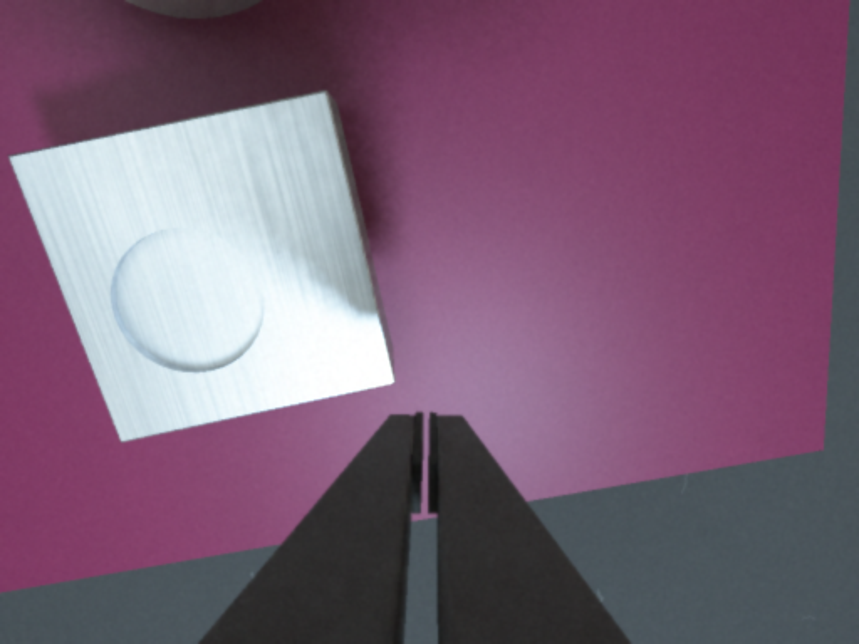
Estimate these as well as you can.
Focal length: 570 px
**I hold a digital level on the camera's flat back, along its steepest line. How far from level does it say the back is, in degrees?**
Roughly 16 degrees.

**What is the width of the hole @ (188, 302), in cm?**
Roughly 3.6 cm.

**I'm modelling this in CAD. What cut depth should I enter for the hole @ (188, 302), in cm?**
Roughly 0.3 cm.

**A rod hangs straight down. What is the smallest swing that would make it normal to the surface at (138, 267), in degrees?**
Roughly 0 degrees.

